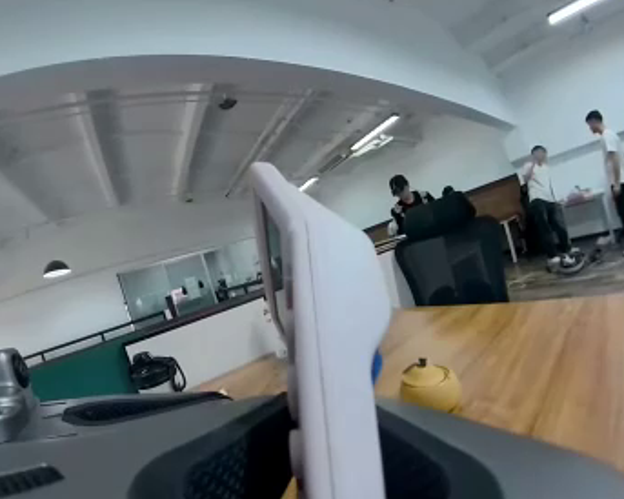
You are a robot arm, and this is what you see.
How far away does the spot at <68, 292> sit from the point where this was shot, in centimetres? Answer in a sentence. The spot at <68, 292> is at a depth of 434.2 centimetres.
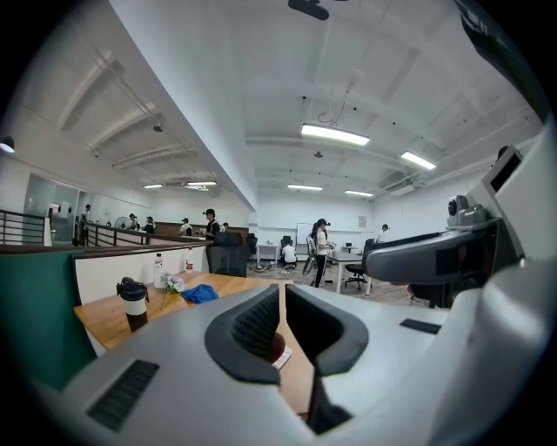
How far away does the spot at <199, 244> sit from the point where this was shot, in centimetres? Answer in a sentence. The spot at <199, 244> is at a depth of 129.8 centimetres.
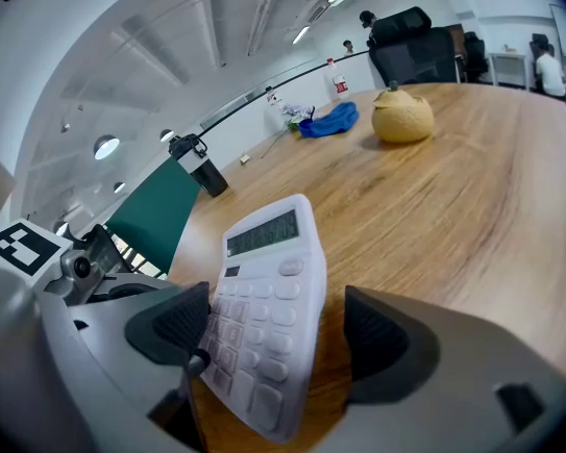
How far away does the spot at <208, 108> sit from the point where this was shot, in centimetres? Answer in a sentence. The spot at <208, 108> is at a depth of 405.6 centimetres.
